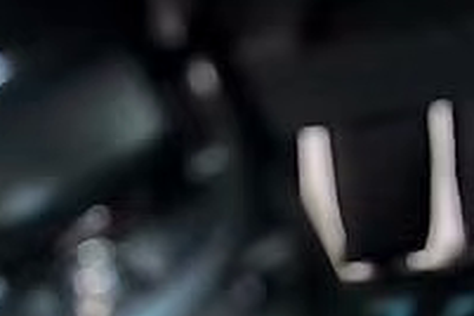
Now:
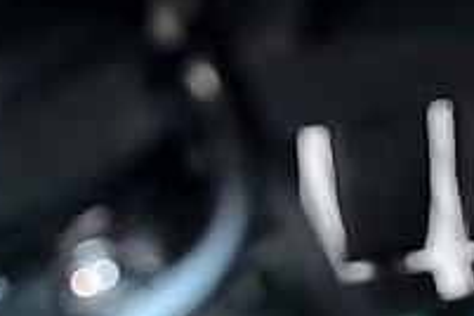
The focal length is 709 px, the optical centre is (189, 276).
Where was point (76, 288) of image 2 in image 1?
moved
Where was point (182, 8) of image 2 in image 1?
on the gripper
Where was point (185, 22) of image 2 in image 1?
on the gripper
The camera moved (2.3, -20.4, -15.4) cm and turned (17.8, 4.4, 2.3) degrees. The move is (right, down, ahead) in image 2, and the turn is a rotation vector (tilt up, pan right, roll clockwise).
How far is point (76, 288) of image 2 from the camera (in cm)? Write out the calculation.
In image 1: it moved, so can't triangulate
Depth by eye ≈ 5.6 cm
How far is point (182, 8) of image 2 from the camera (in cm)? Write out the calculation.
In image 1: it moves with the camera, so can't triangulate
Depth by eye ≈ 6.3 cm
